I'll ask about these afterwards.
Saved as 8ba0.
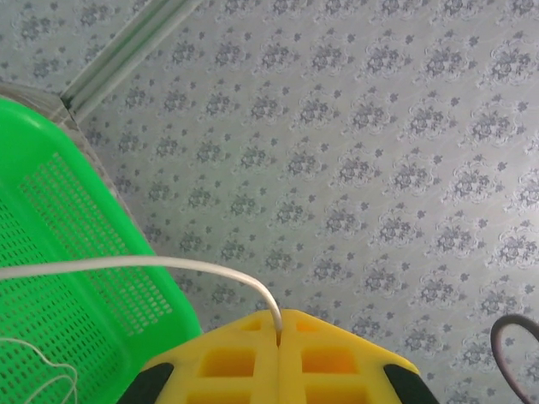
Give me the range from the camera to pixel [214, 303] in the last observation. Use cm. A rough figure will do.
approximately 63 cm
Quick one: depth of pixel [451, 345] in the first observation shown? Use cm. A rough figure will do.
approximately 52 cm
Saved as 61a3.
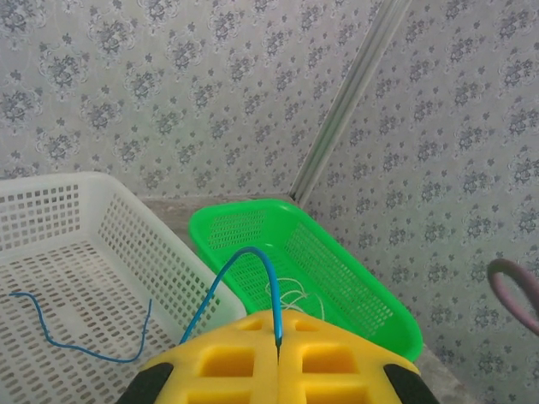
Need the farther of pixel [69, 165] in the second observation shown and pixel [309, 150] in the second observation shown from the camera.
pixel [309, 150] in the second observation shown
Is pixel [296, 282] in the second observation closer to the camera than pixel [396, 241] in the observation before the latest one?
no
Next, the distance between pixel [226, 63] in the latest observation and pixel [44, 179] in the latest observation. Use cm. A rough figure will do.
approximately 36 cm
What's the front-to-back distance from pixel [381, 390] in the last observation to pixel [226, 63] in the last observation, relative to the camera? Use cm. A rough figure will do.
approximately 57 cm
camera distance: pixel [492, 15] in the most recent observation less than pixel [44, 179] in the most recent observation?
no
